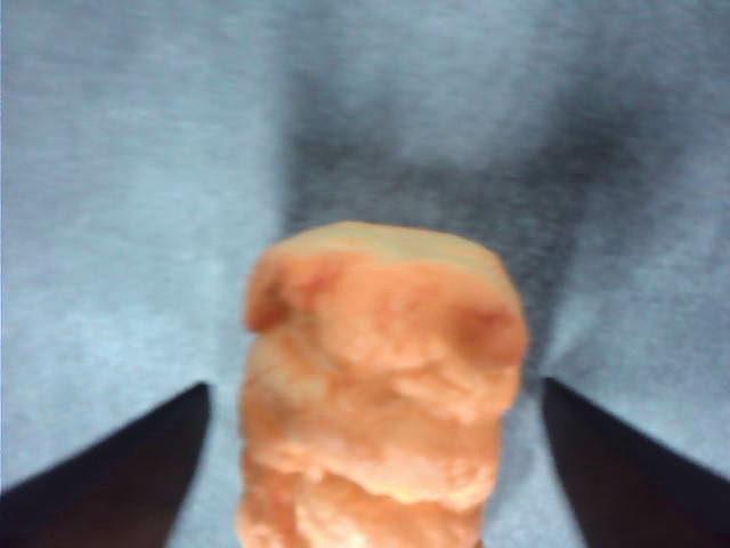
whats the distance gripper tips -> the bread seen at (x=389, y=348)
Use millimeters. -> 39 millimeters
